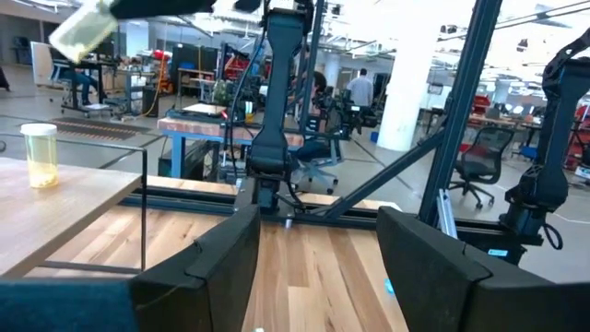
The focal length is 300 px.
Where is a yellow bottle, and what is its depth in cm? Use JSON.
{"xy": [40, 133], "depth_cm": 29.1}
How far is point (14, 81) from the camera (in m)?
4.70
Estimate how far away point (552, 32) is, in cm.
411.0
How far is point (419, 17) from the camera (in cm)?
405.0
